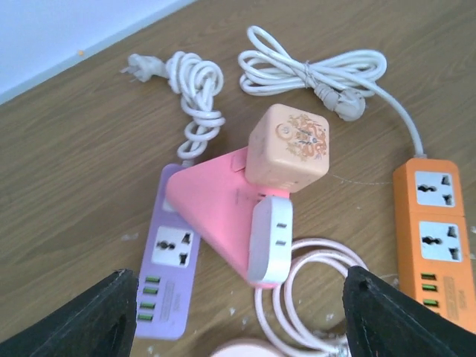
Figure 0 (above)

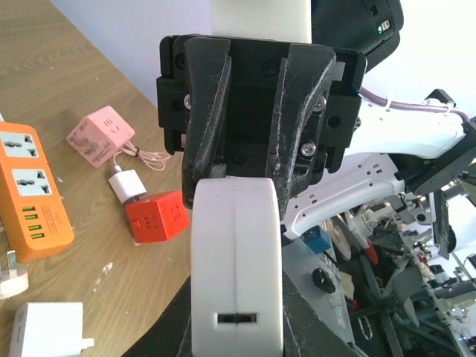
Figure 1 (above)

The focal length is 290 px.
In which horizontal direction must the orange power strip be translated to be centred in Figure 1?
right
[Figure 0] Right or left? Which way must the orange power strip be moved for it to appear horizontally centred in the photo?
left
